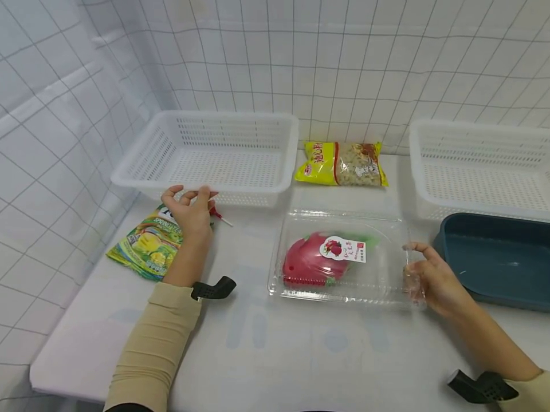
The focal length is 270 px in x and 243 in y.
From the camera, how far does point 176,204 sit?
45.6 centimetres

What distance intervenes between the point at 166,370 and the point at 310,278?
230 millimetres

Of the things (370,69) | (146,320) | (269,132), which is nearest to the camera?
(146,320)

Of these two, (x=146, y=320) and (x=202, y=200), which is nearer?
(x=146, y=320)

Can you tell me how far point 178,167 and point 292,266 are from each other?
1.378 feet

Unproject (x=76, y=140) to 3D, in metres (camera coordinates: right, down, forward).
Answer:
(-0.294, -0.107, 0.417)

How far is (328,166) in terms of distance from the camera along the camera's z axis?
0.604 meters

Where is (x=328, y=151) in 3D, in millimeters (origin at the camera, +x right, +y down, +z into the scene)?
(121, -138, 617)

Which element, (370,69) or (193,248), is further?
(370,69)

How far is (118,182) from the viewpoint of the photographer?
0.539 metres

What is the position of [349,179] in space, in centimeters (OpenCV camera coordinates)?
(16.4, -6.5, 60.1)

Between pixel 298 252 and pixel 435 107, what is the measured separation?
18.08 inches

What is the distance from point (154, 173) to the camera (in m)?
0.632

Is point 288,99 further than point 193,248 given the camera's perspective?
Yes

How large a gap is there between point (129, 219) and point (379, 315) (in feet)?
1.752

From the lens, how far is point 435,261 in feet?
1.348

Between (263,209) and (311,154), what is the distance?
0.619 ft

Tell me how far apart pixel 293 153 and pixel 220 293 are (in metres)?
0.335

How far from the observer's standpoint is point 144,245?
0.513 metres

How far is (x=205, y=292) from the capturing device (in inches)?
16.34

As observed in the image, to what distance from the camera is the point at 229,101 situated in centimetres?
62.9

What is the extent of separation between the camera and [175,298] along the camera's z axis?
39.2 centimetres

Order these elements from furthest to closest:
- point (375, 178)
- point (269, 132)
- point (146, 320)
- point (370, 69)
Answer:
point (269, 132) → point (375, 178) → point (370, 69) → point (146, 320)
